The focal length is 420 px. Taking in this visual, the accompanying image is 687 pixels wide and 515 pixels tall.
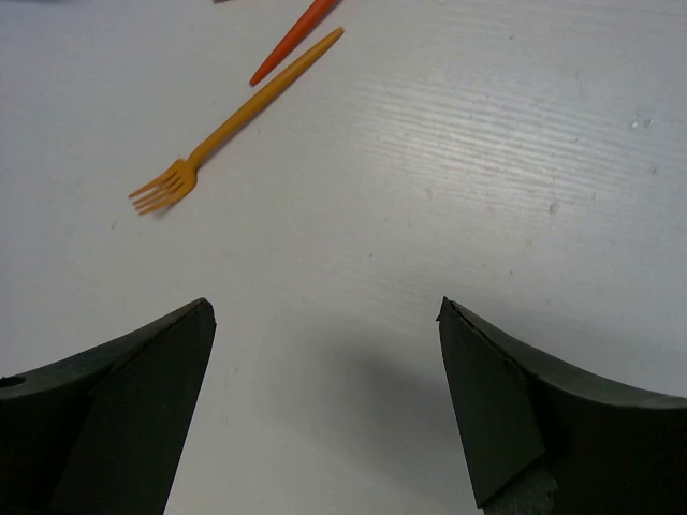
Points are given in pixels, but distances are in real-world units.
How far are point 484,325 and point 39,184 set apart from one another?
36.9 centimetres

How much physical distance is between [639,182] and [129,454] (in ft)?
0.77

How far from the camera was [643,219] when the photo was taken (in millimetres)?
202

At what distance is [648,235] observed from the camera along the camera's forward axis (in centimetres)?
20.2

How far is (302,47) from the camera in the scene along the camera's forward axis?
0.25m

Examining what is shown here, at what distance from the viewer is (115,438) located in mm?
85

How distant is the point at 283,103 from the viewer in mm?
260

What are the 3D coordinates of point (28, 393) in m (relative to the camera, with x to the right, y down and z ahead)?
(-0.051, 0.021, 0.067)

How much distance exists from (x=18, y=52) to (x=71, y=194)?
12.6cm

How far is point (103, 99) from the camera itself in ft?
1.01

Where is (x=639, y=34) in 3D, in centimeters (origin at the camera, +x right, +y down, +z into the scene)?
(14.0, -10.9, 19.8)

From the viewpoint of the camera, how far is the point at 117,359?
0.09m

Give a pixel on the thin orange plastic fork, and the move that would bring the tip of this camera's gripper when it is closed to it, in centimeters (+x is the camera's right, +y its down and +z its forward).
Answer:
(231, 120), offset (-6.5, -10.8, 11.7)

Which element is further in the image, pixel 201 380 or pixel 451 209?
pixel 451 209

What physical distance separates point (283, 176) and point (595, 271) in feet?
0.60

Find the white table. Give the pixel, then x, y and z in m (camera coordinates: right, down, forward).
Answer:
(537,161), at (0.100, -0.053, 0.216)

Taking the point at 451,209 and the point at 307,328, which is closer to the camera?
the point at 451,209

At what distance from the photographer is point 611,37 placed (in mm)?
201
